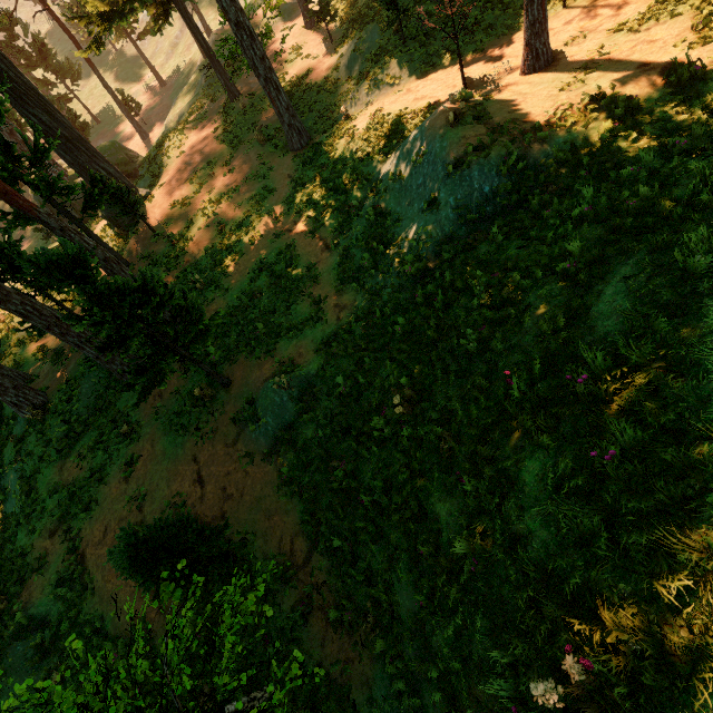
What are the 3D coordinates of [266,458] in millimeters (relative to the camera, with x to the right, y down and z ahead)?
(-2641, 3002, 10500)

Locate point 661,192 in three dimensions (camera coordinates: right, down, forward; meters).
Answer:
(4.67, -2.52, 5.46)

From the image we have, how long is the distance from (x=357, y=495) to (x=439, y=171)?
9.11 metres

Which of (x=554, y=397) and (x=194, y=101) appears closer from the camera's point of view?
(x=554, y=397)

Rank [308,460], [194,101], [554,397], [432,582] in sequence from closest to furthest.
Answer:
[554,397] → [432,582] → [308,460] → [194,101]

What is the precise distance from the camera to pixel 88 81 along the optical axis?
166 feet

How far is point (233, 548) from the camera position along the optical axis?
9492 millimetres

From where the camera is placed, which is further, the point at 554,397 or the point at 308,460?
the point at 308,460

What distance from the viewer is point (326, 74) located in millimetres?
21203

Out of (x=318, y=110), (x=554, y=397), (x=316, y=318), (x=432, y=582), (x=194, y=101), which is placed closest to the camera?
(x=554, y=397)

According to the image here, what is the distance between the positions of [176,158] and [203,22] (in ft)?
96.3

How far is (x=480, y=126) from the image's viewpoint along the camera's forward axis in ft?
32.5

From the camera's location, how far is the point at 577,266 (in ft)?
17.1

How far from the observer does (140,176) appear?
2783 cm

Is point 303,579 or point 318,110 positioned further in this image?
point 318,110

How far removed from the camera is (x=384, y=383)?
8664 millimetres

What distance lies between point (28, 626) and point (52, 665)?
1469 mm

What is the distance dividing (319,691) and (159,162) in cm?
3076

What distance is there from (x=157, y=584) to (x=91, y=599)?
4804 mm

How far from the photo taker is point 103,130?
43.8 meters

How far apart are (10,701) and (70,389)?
39.3 feet

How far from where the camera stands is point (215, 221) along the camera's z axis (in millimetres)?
18828

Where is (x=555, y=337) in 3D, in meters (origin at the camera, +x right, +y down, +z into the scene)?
(2.61, -0.26, 4.67)
